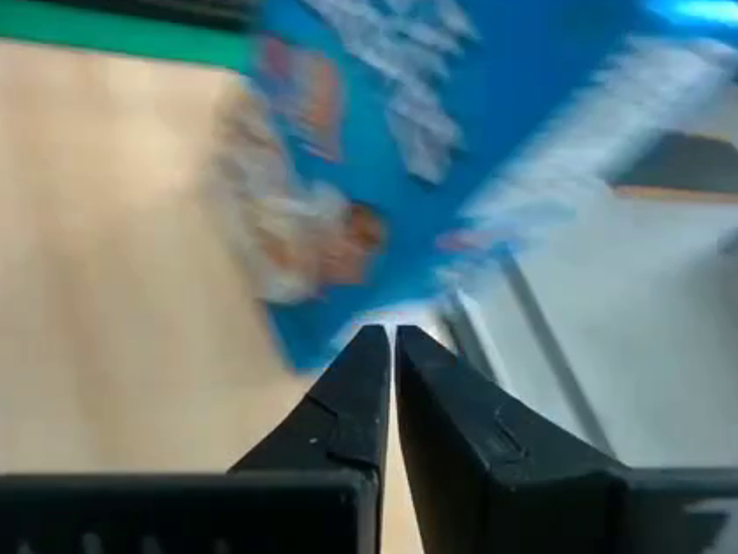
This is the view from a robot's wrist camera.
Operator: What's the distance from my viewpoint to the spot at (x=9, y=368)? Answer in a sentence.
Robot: In camera coordinates, the spot at (x=9, y=368) has a depth of 12.9 centimeters.
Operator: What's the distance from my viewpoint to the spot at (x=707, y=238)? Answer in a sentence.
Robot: In camera coordinates, the spot at (x=707, y=238) has a depth of 250.6 centimeters.
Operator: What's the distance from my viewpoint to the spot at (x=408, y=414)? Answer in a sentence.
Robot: In camera coordinates, the spot at (x=408, y=414) has a depth of 9.4 centimeters.
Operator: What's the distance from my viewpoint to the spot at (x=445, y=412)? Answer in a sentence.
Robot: In camera coordinates, the spot at (x=445, y=412) has a depth of 7.3 centimeters.
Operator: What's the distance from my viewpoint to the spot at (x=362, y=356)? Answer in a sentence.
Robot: In camera coordinates, the spot at (x=362, y=356) has a depth of 9.0 centimeters.
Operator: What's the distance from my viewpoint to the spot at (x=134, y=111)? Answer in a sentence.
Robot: In camera coordinates, the spot at (x=134, y=111) has a depth of 18.5 centimeters.
